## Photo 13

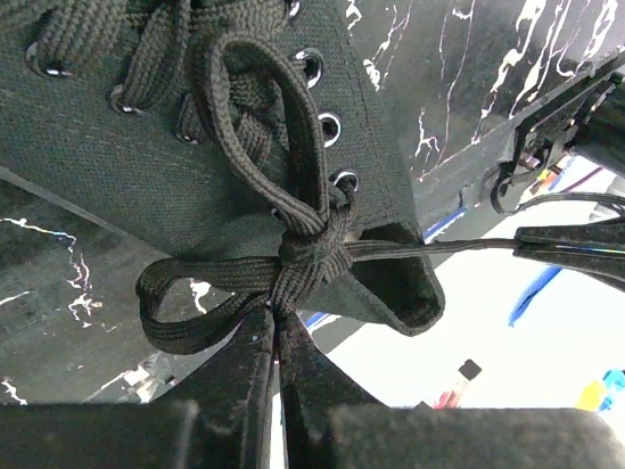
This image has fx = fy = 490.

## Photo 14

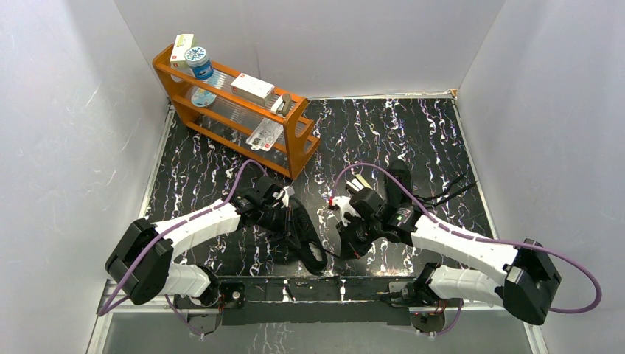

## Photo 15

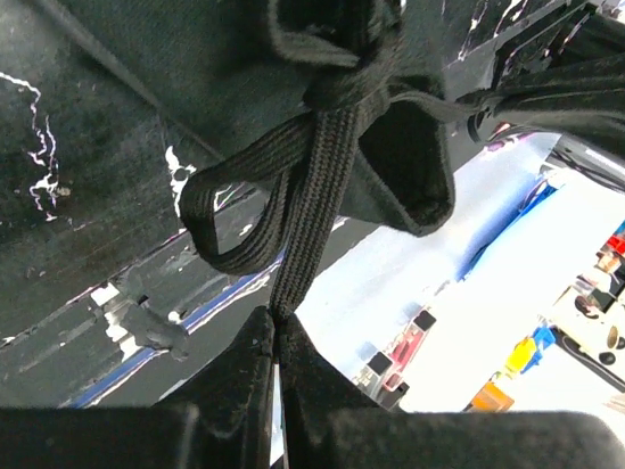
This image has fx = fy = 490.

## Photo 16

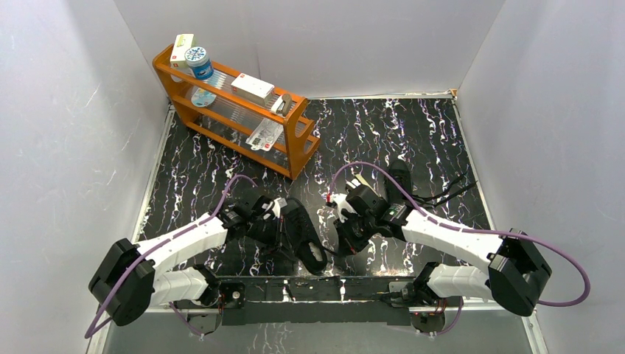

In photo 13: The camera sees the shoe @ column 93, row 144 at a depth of 10.3 centimetres.
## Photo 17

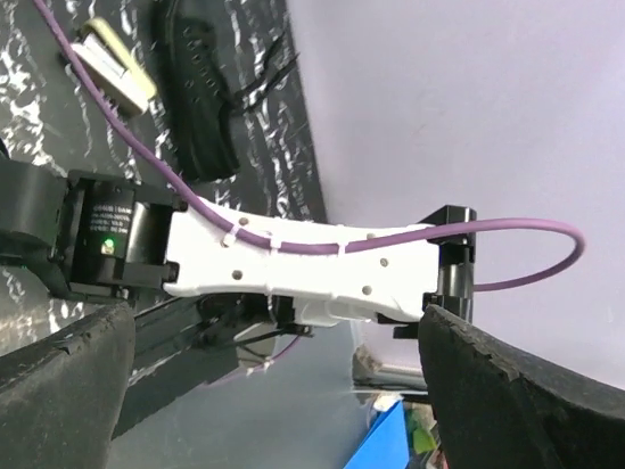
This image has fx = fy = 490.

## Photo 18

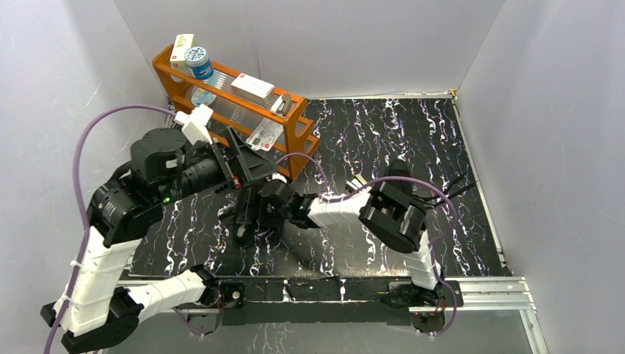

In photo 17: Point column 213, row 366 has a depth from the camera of 66.3 centimetres.
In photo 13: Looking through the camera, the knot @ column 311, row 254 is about 12.1 centimetres away.
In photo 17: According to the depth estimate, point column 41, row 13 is 49.9 centimetres from the camera.
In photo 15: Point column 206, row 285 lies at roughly 24.4 centimetres from the camera.
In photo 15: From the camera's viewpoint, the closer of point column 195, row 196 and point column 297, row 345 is point column 297, row 345.
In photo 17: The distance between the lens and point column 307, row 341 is 83.8 centimetres.
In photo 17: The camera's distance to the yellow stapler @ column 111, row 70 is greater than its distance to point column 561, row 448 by 46.0 centimetres.
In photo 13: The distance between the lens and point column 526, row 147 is 36.3 centimetres.
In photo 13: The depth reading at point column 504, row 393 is 96.7 centimetres.
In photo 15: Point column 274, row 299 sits 13.1 centimetres from the camera.
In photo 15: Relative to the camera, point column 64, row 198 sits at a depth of 14.6 centimetres.
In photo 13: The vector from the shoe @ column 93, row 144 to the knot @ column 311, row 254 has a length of 5.5 centimetres.
